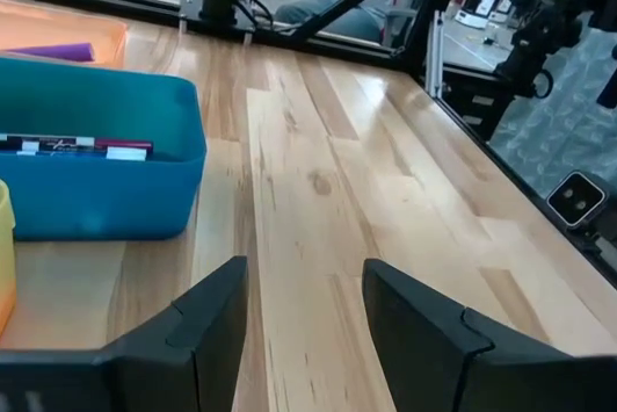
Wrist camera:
> how much do i slide the jaws over and up or down so they're lined up on the white-barrelled marker @ [45, 141]
A: 19.4cm to the left, 0.8cm up
B: 19.4cm to the right, 0.8cm up
A
> Distance from the jaw tips to the white-barrelled marker @ [45, 141] along the approach axis?
A: 4.7cm
B: 9.7cm
C: 19.7cm
C
